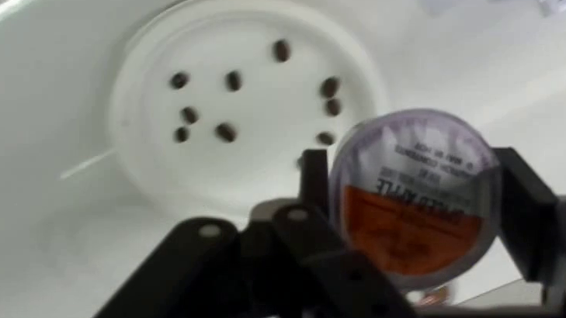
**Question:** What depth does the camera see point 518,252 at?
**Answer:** 14.5 centimetres

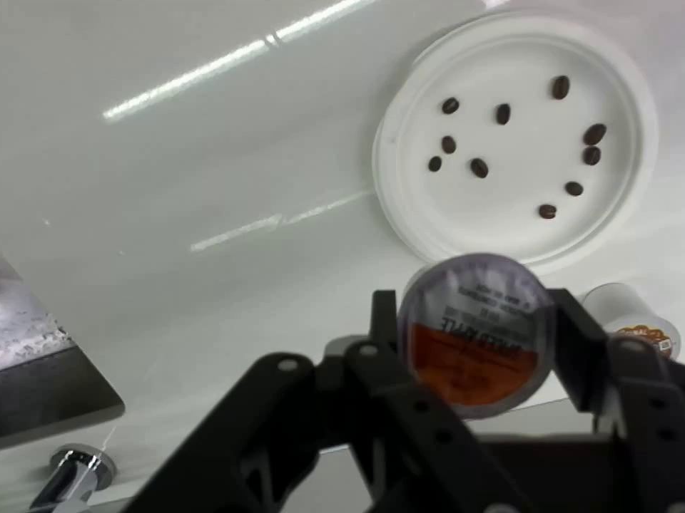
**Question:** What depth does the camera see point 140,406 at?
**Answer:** 43.0 centimetres

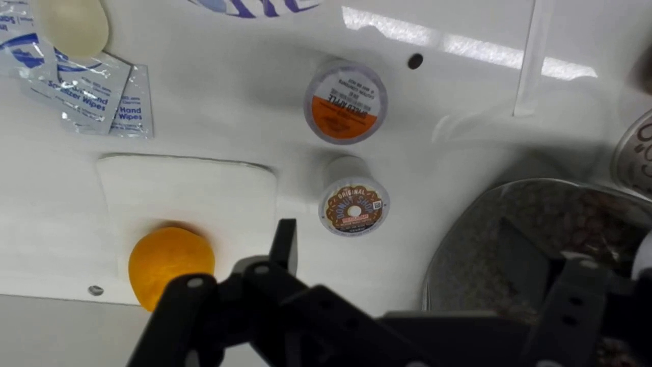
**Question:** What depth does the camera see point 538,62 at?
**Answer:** 26.3 centimetres

